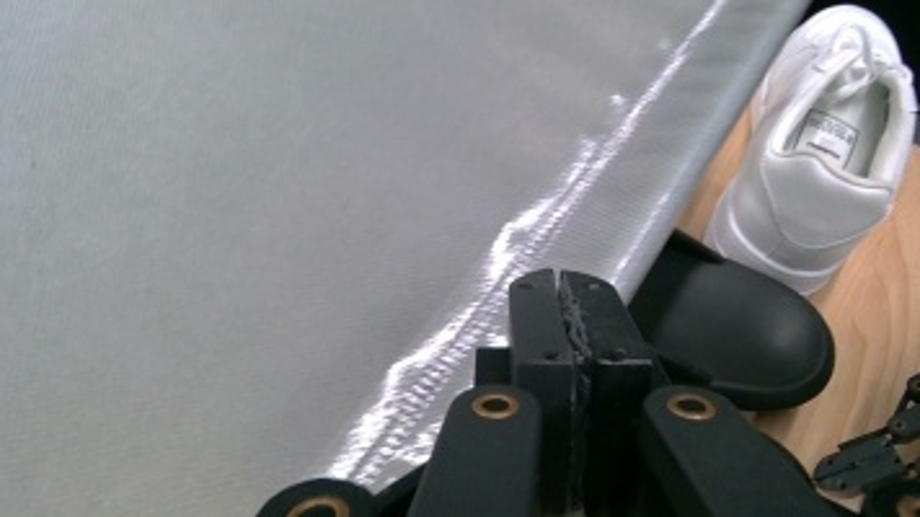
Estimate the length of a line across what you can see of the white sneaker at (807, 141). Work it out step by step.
True span ≈ 8.4 cm
Edges: (756, 123), (899, 175)
Span in pixels = √((899 - 756)² + (175 - 123)²) = 152 px
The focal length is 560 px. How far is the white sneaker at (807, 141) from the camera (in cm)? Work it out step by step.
Distance from the camera = focal length × true span / span in pixels = 560 × 8.4 / 152 = 30.9 cm
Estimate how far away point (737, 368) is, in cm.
29.4
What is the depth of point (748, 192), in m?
0.33
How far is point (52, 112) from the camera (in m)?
0.14
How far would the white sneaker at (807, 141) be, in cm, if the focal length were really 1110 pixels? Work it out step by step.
Distance from the camera = focal length × true span / span in pixels = 1110 × 8.4 / 152 = 61.3 cm
